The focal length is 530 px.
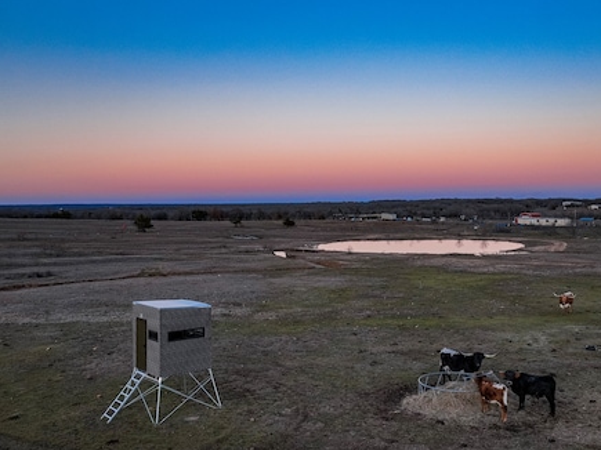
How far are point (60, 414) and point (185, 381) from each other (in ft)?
11.3

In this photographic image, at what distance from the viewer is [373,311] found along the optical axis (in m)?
27.4

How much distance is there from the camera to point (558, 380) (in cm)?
1587

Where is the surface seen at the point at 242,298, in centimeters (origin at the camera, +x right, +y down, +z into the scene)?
(-341, 443, 3189)

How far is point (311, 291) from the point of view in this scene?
111ft

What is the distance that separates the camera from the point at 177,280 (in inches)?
1565

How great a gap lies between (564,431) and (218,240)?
6975 cm

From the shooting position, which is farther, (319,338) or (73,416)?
(319,338)

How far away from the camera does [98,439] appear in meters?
12.8

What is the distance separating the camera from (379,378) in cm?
1655

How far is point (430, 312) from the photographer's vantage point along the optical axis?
87.3 ft

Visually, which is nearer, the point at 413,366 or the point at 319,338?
the point at 413,366

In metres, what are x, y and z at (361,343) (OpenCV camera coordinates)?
(2.44, 4.72, 21.08)

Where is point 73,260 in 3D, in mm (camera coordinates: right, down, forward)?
(-22073, 3511, 53497)

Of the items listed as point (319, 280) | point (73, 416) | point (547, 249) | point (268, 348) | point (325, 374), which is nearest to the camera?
point (73, 416)

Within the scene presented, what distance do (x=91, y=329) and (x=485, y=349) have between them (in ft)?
56.1

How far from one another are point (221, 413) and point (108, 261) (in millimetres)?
42004

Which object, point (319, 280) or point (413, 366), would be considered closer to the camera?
point (413, 366)

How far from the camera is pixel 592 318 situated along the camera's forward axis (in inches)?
963

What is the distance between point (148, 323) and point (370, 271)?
31533 mm

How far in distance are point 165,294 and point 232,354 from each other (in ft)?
47.3

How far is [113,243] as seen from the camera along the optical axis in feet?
237

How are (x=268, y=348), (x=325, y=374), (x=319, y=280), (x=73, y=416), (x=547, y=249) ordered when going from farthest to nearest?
1. (x=547, y=249)
2. (x=319, y=280)
3. (x=268, y=348)
4. (x=325, y=374)
5. (x=73, y=416)
